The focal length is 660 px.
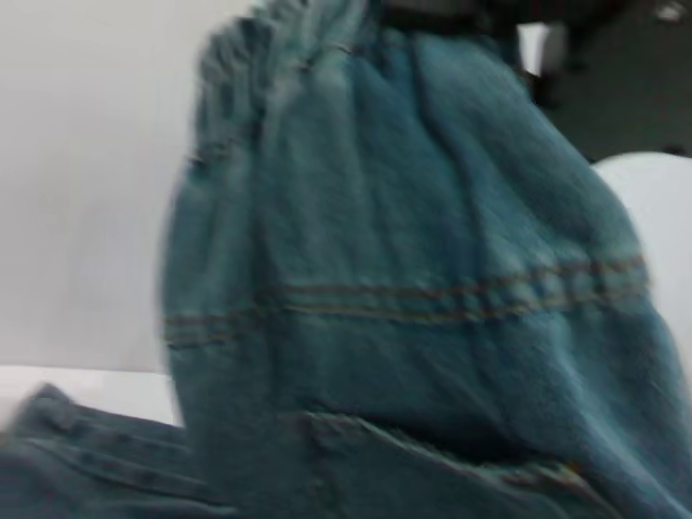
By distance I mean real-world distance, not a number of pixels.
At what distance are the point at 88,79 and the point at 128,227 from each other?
0.080m

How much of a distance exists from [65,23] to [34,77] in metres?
0.028

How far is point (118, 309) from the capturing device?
37.4 cm

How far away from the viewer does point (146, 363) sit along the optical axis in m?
0.399

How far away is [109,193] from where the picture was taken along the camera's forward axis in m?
0.341

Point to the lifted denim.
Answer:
[431, 293]

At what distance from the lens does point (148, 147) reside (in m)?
0.340

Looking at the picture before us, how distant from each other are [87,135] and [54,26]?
0.051 metres

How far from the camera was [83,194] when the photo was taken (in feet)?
1.098

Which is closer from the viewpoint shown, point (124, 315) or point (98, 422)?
point (98, 422)

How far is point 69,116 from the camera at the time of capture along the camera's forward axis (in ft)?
1.033

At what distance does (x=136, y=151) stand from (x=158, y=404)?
133mm

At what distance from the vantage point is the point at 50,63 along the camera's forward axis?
301 millimetres

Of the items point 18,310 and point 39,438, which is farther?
point 18,310

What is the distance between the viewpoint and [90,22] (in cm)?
30.1

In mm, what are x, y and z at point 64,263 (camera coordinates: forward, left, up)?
(346, 143, 0)

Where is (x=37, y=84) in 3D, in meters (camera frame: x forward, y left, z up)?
(0.302, 0.137, 0.081)

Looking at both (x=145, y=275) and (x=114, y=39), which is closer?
(x=114, y=39)
